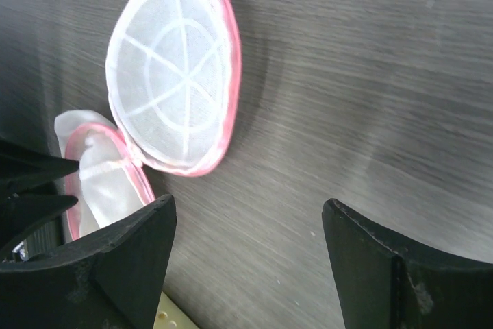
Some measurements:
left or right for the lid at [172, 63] left
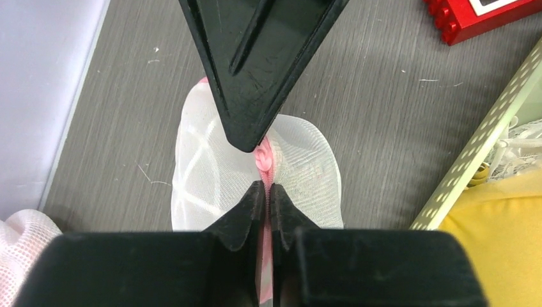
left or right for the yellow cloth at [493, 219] right
